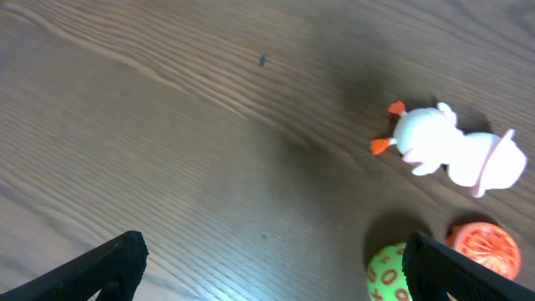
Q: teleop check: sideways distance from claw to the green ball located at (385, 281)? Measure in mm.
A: That's 91 mm right.
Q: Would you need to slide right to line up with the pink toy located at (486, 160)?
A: yes
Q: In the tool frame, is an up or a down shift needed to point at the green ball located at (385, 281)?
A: It's down in the gripper's frame.
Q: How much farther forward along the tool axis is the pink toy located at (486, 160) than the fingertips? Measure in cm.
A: 13.3 cm in the pointing direction.
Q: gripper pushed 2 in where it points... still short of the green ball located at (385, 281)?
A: yes
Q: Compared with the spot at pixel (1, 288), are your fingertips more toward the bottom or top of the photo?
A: The fingertips are nearer the top of the photo than the spot at pixel (1, 288).
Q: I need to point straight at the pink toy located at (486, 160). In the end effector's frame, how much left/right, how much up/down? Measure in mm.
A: It's 186 mm right and 36 mm down in the gripper's frame.
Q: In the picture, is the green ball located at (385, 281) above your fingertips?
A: No.
